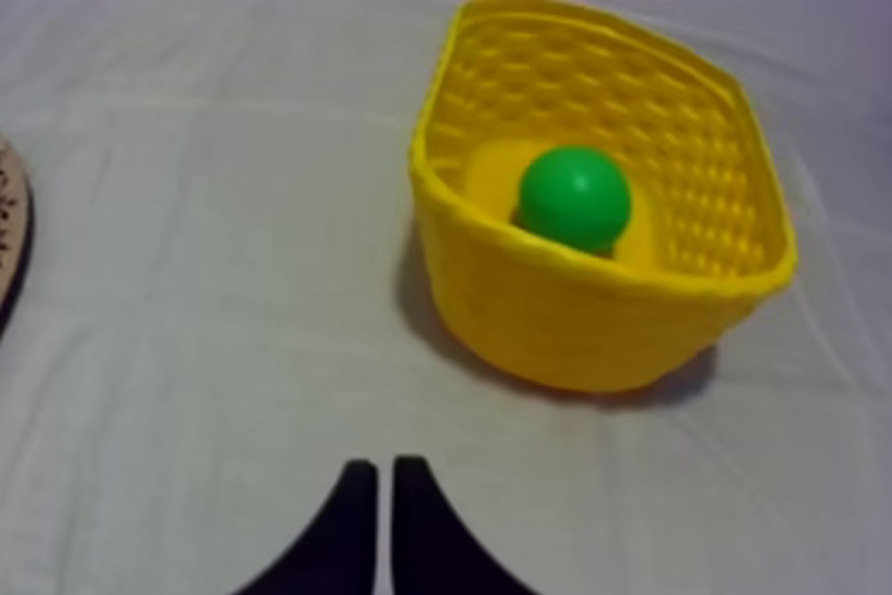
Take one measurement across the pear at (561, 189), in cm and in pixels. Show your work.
True span ≈ 5.8 cm
Endpoints: (522, 175), (630, 216)
Apparent span = √((630 − 522)² + (216 − 175)²) = 116 px
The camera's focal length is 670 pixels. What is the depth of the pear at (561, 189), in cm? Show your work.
Distance from the camera = focal length × true span / apparent span = 670 × 5.8 / 116 = 33.5 cm
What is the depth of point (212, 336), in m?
0.31
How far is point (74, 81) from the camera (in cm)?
41.2
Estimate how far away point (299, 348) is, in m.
0.32
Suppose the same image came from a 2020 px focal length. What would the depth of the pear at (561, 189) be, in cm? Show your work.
Distance from the camera = focal length × true span / apparent span = 2020 × 5.8 / 116 = 101.0 cm
